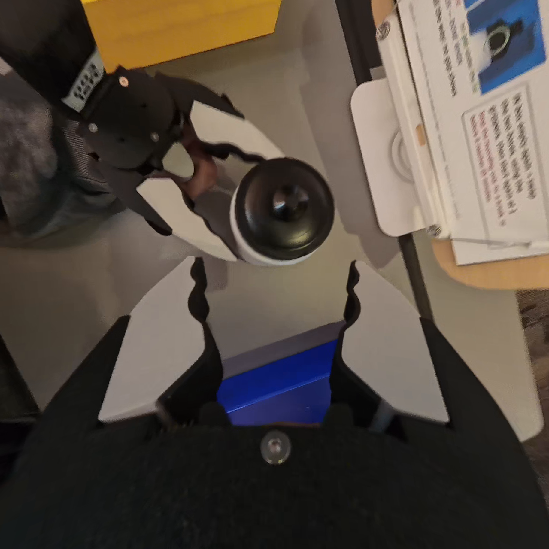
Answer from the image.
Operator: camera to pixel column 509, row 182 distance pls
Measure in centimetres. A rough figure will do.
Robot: 21 centimetres.
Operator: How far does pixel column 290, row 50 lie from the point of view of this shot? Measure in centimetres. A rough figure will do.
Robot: 34 centimetres.
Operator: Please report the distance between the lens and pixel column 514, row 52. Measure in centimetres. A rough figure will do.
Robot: 18 centimetres.
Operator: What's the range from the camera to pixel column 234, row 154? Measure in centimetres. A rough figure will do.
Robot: 21 centimetres.
